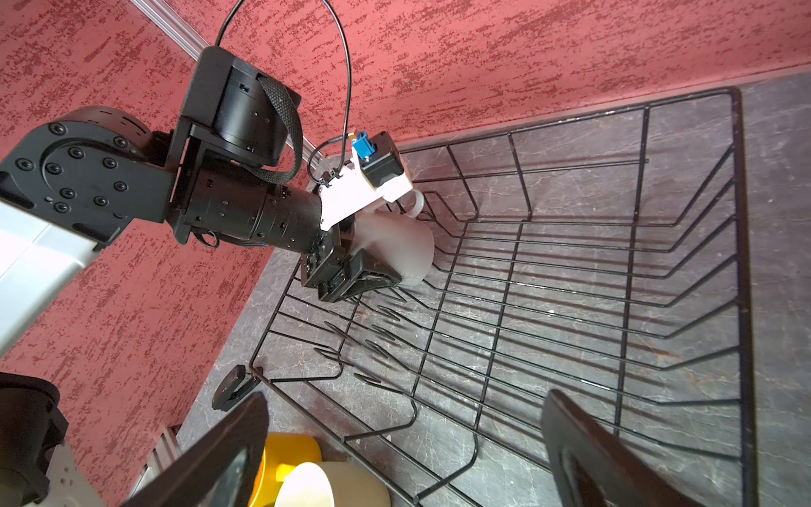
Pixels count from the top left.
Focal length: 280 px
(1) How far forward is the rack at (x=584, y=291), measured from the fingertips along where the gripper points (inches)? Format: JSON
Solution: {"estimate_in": 7.6}
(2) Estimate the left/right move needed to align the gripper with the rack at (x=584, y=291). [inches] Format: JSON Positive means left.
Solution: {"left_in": -7.7}
